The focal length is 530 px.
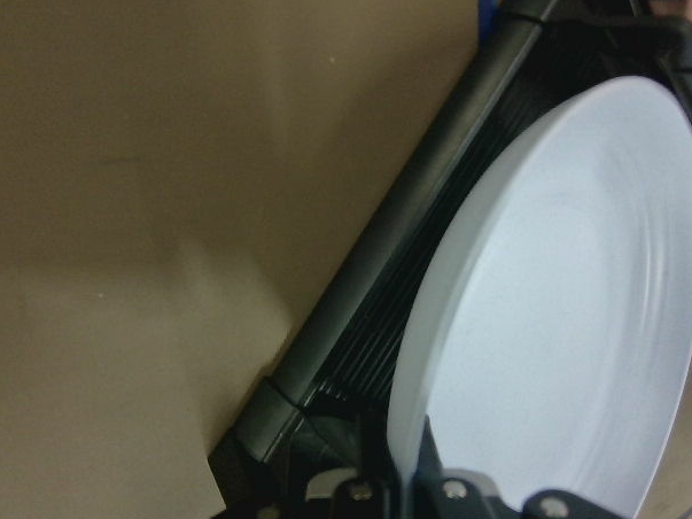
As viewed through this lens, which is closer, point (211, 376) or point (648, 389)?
point (211, 376)

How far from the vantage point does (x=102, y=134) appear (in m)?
0.152

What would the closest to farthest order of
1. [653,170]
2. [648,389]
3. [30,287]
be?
[30,287] < [653,170] < [648,389]

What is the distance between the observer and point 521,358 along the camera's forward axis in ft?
0.668

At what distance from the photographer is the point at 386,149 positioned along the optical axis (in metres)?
0.199

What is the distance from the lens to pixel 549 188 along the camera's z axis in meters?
0.185

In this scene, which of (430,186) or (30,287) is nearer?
(30,287)

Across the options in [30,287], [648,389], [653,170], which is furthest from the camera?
[648,389]

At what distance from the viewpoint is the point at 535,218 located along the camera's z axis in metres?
0.187

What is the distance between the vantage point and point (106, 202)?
0.159 m

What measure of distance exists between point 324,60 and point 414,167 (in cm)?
5.0

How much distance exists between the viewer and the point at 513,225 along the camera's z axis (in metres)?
0.182

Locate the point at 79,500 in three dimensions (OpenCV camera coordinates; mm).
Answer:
(-92, 83, 184)

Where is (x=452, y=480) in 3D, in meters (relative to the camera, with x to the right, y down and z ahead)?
(0.023, 0.048, 0.116)

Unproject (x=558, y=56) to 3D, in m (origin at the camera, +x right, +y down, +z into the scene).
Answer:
(0.082, -0.079, 0.205)

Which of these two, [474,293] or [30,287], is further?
[474,293]

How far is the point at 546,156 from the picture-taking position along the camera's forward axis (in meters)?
0.176

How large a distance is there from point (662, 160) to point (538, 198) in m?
0.055

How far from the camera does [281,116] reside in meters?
0.176

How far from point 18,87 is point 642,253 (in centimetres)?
23.0

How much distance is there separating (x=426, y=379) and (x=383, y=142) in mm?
100

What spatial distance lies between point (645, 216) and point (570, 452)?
105 millimetres

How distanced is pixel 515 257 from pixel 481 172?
37 mm
